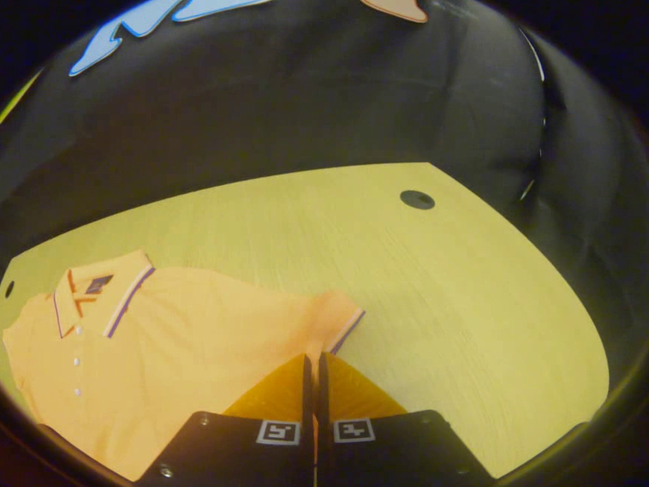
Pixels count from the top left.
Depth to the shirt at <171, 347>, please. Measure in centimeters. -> 14.1 centimeters.
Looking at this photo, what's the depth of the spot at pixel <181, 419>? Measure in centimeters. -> 9.6 centimeters.
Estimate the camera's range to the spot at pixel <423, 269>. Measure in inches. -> 8.8 inches.
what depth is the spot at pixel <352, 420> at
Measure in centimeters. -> 6.3 centimeters.
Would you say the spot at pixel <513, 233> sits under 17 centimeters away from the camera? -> No.
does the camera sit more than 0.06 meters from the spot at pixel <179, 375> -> Yes.
